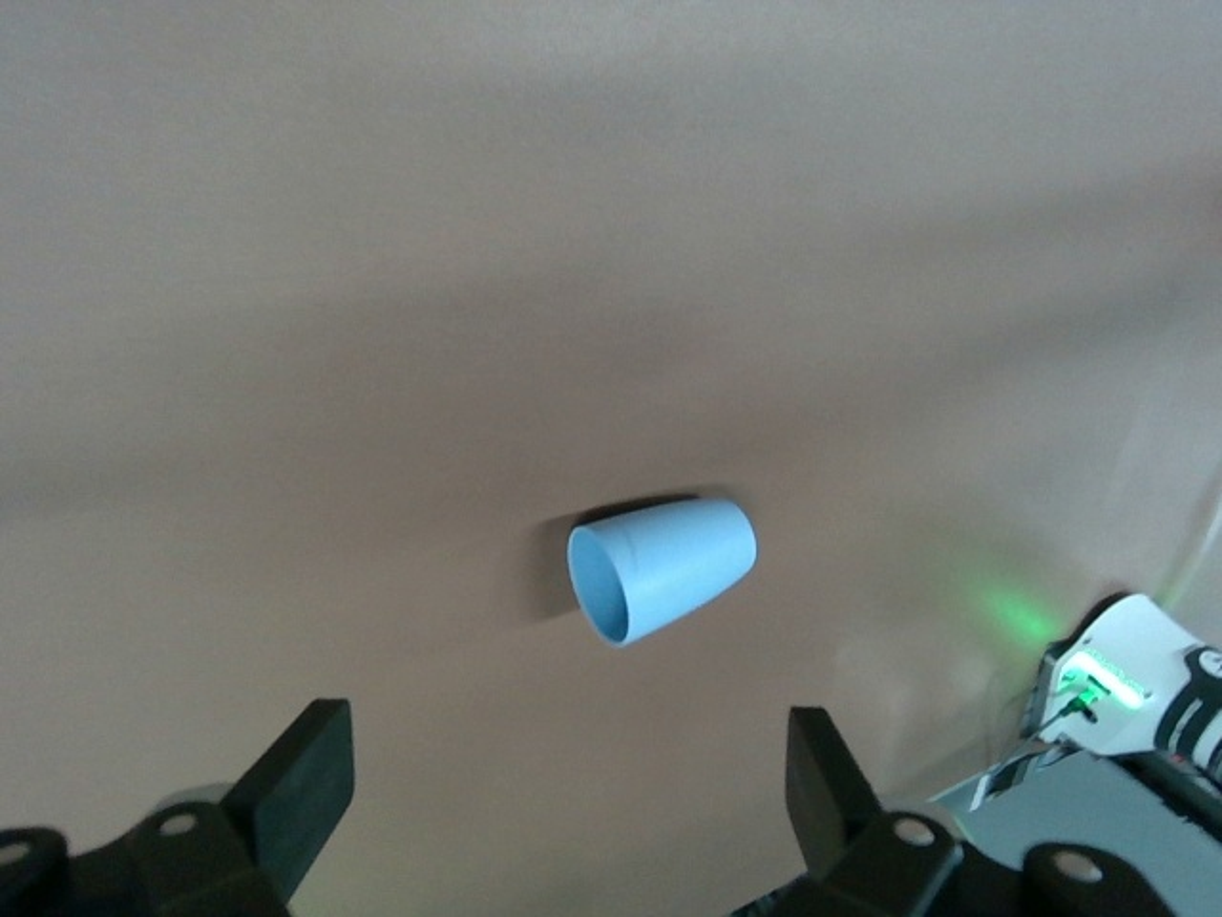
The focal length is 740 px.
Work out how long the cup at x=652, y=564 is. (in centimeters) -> 12.0 cm
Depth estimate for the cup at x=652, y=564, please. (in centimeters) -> 43.6 cm
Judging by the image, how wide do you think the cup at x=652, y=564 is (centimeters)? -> 6.9 cm
